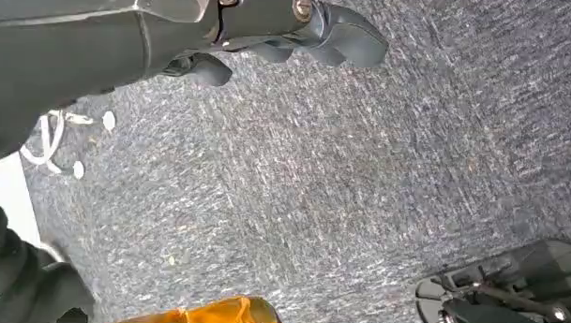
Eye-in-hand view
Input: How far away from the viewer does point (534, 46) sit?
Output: 20.1 inches
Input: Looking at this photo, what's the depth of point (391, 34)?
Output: 24.0 inches
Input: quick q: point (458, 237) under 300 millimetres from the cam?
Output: No
